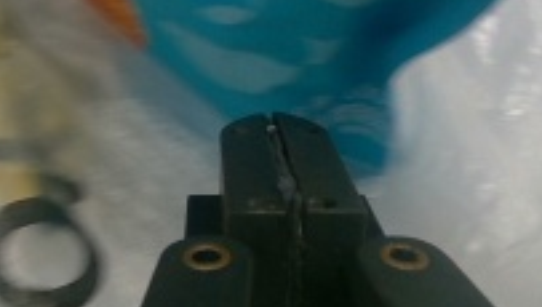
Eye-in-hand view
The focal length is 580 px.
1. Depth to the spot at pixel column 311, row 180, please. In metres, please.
0.08 m
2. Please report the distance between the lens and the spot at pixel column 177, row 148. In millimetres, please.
169 mm
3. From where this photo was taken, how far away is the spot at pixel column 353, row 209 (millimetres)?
78 mm
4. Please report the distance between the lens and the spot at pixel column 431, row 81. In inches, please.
7 in
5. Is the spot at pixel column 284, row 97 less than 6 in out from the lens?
yep
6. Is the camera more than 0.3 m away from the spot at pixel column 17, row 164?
nope
